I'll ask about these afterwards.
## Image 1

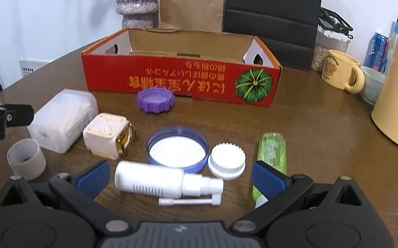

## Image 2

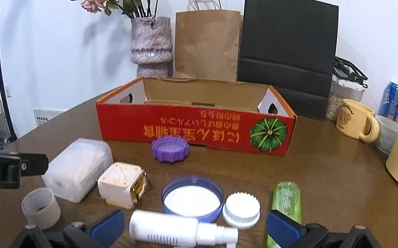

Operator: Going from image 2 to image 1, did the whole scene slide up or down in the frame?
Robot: Up.
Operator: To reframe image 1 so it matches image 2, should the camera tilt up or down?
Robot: Up.
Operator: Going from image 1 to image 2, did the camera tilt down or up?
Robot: Up.
